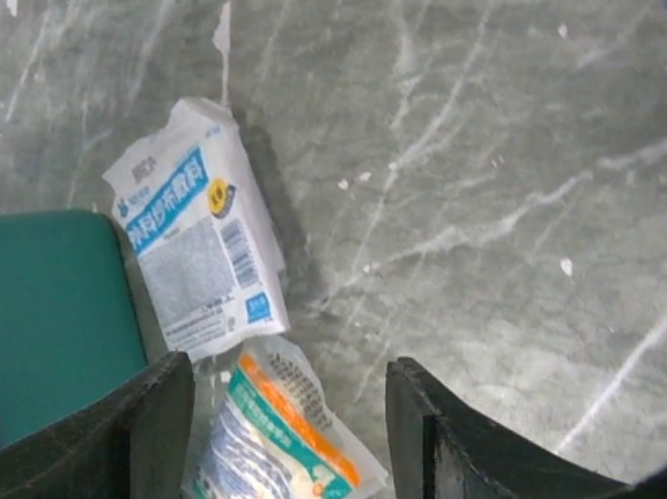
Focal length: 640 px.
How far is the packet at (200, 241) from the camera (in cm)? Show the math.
Real span ≈ 10.4 cm
Edge pixels: (161, 131), (237, 345)
Span in the image = sqrt((237 - 161)^2 + (345 - 131)^2) = 227 px
Distance = focal length * real span / span in the image = 640 * 10.4 / 227 = 29.3 cm
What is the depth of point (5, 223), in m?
0.30
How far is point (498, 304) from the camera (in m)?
0.23
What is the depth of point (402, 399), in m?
0.12
